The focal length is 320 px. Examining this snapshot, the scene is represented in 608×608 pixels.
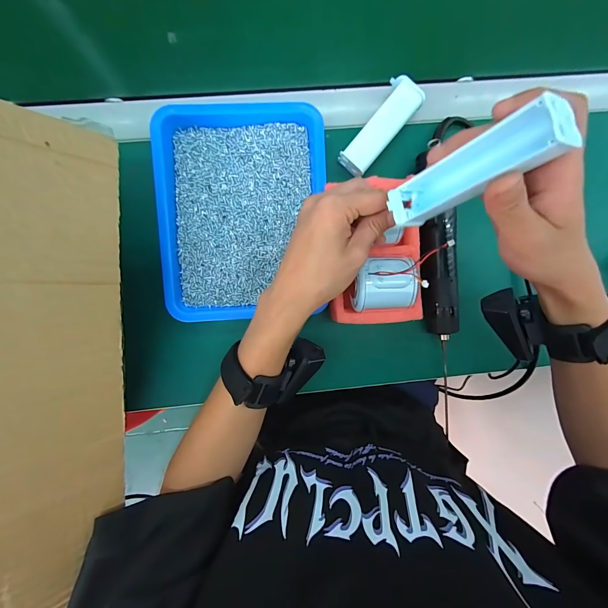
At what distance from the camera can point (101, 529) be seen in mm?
252

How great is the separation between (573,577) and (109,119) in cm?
66.7

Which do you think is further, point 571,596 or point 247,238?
point 247,238

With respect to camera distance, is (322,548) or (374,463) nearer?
(322,548)

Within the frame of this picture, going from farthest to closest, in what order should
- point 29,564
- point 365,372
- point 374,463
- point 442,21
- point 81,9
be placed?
1. point 442,21
2. point 81,9
3. point 365,372
4. point 374,463
5. point 29,564

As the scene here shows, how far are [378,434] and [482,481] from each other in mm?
384

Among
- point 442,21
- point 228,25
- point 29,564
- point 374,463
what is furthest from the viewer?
point 442,21

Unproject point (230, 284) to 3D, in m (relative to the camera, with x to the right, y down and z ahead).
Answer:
(-0.080, -0.021, 0.344)

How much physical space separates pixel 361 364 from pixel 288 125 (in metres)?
0.284

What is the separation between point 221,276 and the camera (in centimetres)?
34.2

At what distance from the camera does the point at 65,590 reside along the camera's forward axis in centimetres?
24.4

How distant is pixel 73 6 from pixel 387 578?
0.946 m

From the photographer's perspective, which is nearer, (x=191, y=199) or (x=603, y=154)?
(x=191, y=199)

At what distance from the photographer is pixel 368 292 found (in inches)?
11.83

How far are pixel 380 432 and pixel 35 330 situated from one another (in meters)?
0.373

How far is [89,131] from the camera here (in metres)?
0.234

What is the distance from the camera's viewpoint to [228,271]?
1.122ft

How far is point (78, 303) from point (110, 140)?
12.7cm

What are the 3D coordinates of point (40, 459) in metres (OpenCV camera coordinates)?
(-0.195, 0.115, 0.234)

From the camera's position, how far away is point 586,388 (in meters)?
0.261

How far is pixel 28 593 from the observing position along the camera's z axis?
22.8 centimetres

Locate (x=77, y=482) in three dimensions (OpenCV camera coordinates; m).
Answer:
(-0.178, 0.141, 0.249)

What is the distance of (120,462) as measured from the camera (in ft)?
0.881
